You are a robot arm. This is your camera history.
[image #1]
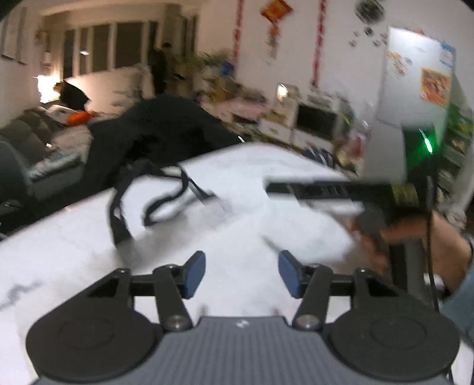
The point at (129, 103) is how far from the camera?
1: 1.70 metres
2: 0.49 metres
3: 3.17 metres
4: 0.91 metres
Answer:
3: 3.17 metres
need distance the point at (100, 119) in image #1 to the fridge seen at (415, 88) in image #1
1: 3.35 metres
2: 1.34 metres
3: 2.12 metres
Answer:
1: 3.35 metres
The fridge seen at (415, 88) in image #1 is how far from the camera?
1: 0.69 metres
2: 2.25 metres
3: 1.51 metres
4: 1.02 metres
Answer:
4: 1.02 metres
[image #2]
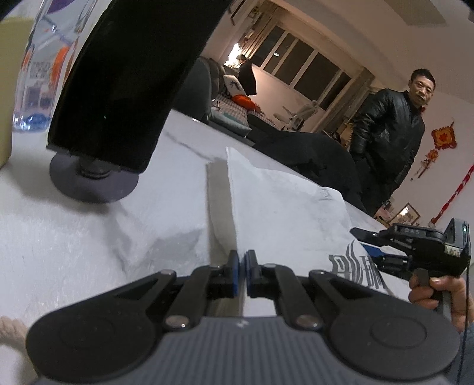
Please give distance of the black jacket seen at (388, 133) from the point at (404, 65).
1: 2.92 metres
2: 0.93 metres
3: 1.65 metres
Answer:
1: 2.92 metres
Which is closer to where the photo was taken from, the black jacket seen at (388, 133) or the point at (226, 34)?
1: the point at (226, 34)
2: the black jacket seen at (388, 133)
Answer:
2: the black jacket seen at (388, 133)
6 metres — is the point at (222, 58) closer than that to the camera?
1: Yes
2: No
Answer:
1: Yes
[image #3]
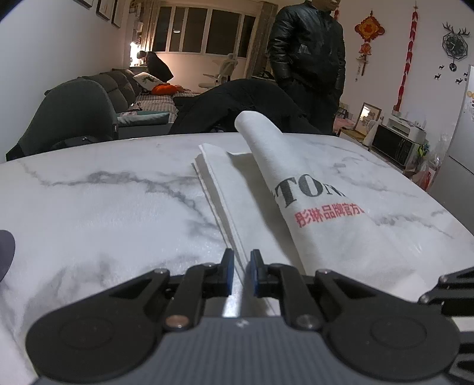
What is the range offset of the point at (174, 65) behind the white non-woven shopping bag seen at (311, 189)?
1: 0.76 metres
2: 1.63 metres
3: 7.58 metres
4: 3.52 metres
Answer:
4: 3.52 metres
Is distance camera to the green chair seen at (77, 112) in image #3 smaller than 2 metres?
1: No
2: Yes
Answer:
2: Yes
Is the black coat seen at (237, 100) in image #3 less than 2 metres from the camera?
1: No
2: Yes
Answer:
2: Yes
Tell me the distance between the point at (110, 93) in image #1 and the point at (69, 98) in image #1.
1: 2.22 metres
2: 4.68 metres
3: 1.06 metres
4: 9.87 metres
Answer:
3: 1.06 metres
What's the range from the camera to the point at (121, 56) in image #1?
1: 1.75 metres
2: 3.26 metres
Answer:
2: 3.26 metres
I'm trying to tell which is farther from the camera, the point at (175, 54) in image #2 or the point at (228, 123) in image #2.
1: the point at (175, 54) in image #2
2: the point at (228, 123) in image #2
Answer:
2: the point at (228, 123) in image #2
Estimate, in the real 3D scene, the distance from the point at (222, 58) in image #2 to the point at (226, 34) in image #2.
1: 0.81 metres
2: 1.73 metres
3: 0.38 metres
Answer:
1: 0.81 metres
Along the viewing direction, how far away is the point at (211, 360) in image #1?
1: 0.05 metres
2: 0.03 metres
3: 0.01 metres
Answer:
1: 0.05 metres
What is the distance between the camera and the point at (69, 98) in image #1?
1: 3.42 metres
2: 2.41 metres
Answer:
2: 2.41 metres
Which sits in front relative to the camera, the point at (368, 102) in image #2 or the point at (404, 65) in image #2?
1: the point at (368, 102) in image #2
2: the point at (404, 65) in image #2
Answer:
1: the point at (368, 102) in image #2
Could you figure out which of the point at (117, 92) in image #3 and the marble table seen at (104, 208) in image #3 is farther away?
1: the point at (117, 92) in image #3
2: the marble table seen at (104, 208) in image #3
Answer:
1: the point at (117, 92) in image #3
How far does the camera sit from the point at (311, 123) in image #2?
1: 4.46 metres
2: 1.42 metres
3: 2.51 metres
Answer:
1: 4.46 metres
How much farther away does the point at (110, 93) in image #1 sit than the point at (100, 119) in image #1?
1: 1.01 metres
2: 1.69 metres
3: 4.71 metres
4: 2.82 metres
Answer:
1: 1.01 metres
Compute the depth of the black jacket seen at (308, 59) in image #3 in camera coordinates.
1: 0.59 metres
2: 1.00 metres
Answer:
2: 1.00 metres
